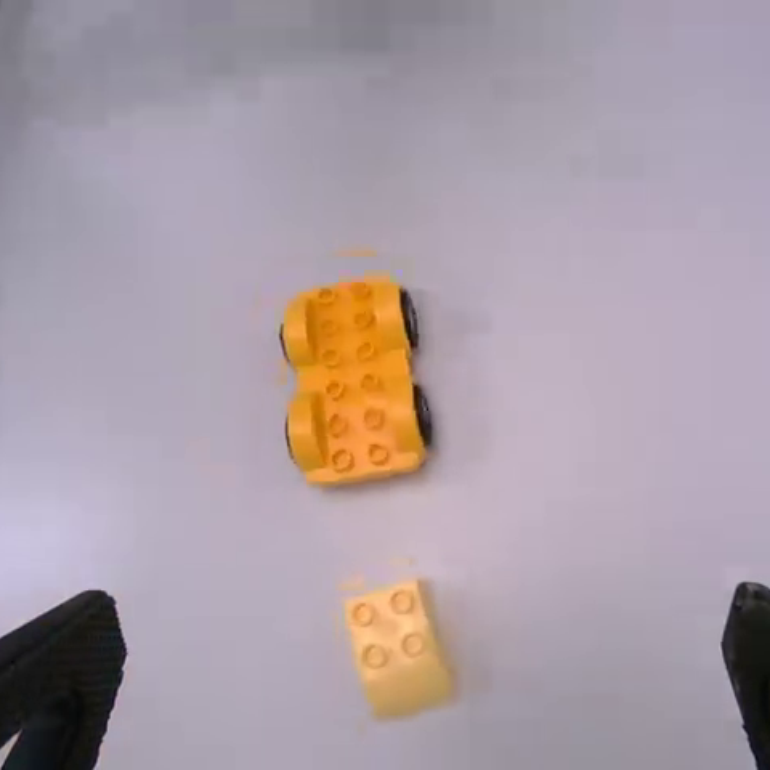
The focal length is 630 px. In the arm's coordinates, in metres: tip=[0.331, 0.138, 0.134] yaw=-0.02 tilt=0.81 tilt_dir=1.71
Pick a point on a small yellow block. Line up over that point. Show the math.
Small yellow block: pixel (400, 658)
Going straight down, the gripper lands at: (494, 619)
Error right in the image ≈ -0.035 m
Error up in the image ≈ -0.014 m
Image right, in the arm's axes = (cos(yaw), sin(yaw)) = (cos(-0.02), sin(-0.02)) = (1.000, -0.020)
Image up, in the arm's axes = (-sin(yaw), cos(yaw)) = (0.020, 1.000)
Move = error right · image right + error up · image up = -0.035 · (1.000, -0.020) + (-0.014) · (0.020, 1.000) = (-0.035, -0.013) m
New position = tip + move = (0.331, 0.138) + (-0.035, -0.013) = (0.296, 0.125) m
Length of the move = √((-0.035)² + (-0.013)²) = 0.037 m
Already lined up (within 0.02 m)? 0.037 ≥ 0.02, so no
